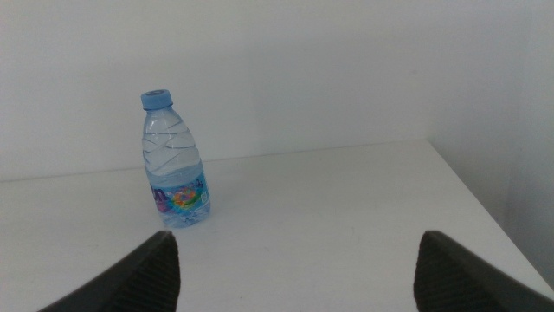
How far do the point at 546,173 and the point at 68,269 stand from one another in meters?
0.619

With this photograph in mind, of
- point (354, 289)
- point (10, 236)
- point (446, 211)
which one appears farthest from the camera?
point (10, 236)

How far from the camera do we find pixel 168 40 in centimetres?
57.9

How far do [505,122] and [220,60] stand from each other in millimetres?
456

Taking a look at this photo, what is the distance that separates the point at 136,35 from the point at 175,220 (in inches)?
11.30

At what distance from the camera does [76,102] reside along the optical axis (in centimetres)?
62.3

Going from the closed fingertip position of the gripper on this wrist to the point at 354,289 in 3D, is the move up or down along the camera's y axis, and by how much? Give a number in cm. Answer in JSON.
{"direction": "down", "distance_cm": 9.1}

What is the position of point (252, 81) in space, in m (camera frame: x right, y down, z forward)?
(-0.038, -0.114, 0.603)

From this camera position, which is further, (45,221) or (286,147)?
(286,147)

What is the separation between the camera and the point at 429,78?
59.5 cm

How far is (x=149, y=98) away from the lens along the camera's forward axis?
425 mm

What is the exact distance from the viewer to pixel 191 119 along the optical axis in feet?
2.075

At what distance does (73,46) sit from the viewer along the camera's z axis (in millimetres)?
586

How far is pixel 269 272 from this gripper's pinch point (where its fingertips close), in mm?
285

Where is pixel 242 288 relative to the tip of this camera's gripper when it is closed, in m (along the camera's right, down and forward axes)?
(-0.039, 0.095, 0.255)

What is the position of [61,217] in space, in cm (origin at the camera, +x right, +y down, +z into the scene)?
(-28.2, 8.2, 51.8)

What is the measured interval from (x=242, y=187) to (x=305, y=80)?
0.191 m

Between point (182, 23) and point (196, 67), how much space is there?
64mm

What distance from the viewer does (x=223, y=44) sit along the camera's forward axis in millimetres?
580

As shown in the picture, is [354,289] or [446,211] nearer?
[354,289]

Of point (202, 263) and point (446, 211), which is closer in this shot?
point (202, 263)

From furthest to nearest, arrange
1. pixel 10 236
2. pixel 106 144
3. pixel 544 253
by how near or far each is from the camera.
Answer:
pixel 106 144, pixel 544 253, pixel 10 236

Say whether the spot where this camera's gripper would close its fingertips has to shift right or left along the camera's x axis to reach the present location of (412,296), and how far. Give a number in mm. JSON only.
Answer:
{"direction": "right", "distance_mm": 113}

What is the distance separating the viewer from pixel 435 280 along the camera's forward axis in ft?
0.344

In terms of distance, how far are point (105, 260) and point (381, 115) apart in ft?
1.443

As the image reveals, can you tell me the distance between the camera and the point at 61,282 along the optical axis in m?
0.400

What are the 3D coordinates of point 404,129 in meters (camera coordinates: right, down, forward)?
(0.206, -0.042, 0.632)
